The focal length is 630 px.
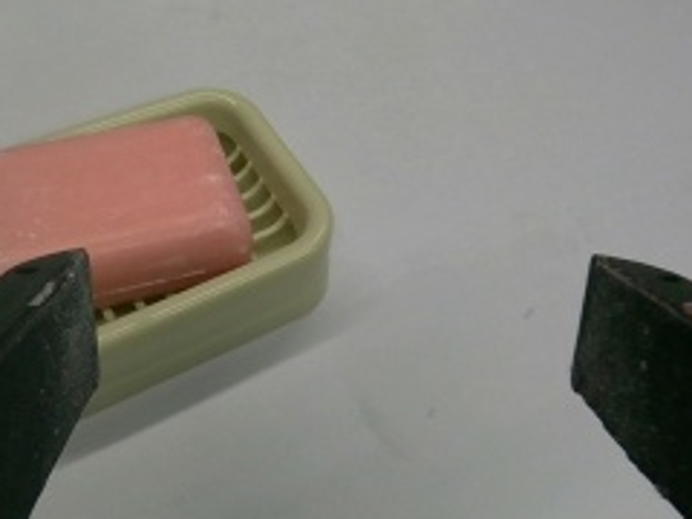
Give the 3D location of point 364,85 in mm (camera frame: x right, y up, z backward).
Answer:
(8, 79, -285)

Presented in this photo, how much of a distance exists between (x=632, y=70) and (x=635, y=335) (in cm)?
27.0

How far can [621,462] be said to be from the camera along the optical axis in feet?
0.657

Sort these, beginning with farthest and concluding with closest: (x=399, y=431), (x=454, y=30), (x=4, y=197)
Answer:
(x=454, y=30) → (x=399, y=431) → (x=4, y=197)

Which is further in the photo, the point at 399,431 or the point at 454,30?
the point at 454,30

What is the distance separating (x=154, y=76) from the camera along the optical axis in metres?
0.270

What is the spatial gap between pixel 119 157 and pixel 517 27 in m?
0.228

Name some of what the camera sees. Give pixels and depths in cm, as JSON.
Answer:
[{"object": "cream ribbed soap dish", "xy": [298, 258], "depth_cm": 18.7}]

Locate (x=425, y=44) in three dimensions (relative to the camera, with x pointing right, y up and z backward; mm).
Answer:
(38, 104, -308)

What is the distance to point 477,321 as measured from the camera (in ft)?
0.727

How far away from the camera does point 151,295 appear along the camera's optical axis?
18.1 centimetres

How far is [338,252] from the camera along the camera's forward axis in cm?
22.9

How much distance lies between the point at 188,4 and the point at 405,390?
219mm

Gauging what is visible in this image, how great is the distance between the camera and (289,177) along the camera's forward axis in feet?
0.670

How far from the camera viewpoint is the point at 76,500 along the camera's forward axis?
16.8cm

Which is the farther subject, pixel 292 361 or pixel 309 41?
pixel 309 41

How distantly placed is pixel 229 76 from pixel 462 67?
0.110 m

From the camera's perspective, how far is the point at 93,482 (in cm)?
17.1
